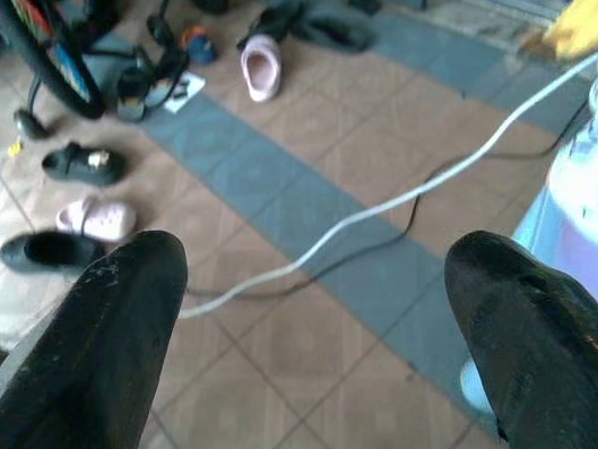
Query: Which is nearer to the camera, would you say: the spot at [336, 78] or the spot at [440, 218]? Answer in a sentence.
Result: It's the spot at [440, 218].
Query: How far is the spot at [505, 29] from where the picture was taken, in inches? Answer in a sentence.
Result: The spot at [505, 29] sits about 42.6 inches away.
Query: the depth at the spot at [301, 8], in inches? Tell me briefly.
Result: Depth: 49.7 inches.
